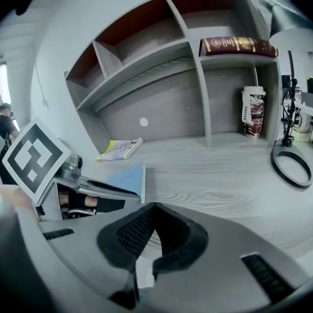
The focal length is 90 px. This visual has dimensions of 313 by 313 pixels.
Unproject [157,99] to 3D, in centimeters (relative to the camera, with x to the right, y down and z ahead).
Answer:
(0.4, -26.1, 38.3)

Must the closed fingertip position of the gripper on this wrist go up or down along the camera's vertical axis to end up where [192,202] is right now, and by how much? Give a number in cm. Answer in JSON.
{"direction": "down", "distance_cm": 3.5}

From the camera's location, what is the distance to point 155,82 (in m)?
0.337

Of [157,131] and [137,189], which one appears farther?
[157,131]

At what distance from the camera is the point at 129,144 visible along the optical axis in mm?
529

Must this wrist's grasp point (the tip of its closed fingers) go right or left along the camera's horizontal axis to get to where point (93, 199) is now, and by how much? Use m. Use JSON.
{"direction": "left", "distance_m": 0.071}

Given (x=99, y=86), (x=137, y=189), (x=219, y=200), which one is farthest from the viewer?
(x=99, y=86)

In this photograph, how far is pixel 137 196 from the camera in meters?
0.146

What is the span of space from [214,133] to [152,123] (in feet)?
1.005

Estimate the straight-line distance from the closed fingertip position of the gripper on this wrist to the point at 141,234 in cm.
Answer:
4.0

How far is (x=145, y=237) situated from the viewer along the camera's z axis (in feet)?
0.251

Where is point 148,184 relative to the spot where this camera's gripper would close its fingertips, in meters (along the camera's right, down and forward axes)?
(-0.016, 0.020, 0.135)

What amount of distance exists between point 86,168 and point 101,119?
1.087ft

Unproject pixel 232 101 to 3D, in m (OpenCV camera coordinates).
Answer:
(0.306, -0.222, 0.278)

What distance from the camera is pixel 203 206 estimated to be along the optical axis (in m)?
0.146

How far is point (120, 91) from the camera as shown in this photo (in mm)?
387

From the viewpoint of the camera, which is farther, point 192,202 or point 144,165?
point 144,165

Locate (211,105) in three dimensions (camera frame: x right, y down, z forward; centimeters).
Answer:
(22.8, -21.2, 32.0)

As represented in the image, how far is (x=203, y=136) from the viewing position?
38.0 centimetres

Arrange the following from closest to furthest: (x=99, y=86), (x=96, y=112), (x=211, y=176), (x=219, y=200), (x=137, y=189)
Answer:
(x=219, y=200) < (x=211, y=176) < (x=137, y=189) < (x=99, y=86) < (x=96, y=112)

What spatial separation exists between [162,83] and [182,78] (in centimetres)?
8.5

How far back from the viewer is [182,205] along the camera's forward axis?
0.532 ft

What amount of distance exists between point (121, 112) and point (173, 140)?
0.328m

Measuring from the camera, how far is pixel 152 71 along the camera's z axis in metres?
0.298

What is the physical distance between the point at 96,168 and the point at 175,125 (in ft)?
1.491
